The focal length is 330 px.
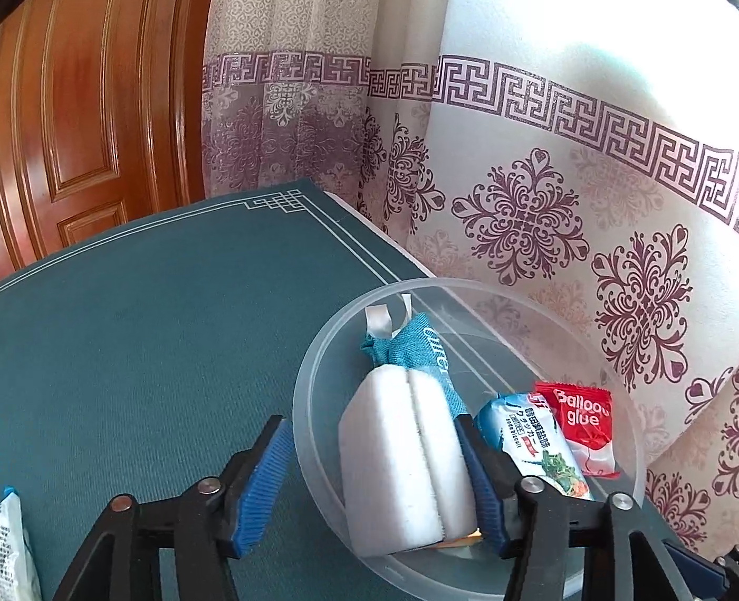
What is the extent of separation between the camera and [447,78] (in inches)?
9.11

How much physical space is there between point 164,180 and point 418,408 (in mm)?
802

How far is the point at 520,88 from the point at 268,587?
373 millimetres

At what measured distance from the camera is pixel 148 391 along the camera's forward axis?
17.3 cm

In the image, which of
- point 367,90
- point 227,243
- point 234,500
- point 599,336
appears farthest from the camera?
point 367,90

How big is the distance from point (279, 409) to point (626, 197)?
31.0 cm

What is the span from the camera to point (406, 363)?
167mm

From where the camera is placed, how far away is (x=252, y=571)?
0.344 feet

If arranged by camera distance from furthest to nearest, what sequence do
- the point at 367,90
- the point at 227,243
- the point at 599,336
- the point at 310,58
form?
1. the point at 367,90
2. the point at 310,58
3. the point at 227,243
4. the point at 599,336

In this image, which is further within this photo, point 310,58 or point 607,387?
point 310,58

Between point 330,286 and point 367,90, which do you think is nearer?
point 330,286

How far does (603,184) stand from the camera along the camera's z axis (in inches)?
8.53

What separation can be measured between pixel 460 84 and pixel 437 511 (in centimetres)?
29.4

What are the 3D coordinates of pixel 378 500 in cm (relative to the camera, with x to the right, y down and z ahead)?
(0.3, 6.4, 9.1)

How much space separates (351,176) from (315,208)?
0.12m

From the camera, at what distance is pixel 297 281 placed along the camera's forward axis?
28.2 centimetres

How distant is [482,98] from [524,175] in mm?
80

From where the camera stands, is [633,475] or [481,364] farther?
[481,364]

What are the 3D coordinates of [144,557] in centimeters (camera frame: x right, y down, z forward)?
(-5.5, 5.9, 4.5)

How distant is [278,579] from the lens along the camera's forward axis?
0.10 metres

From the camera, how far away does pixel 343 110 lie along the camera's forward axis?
0.41m

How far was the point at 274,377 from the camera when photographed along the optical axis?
0.20 m

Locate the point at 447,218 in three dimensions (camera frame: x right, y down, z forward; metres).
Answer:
(0.074, -0.080, 0.299)
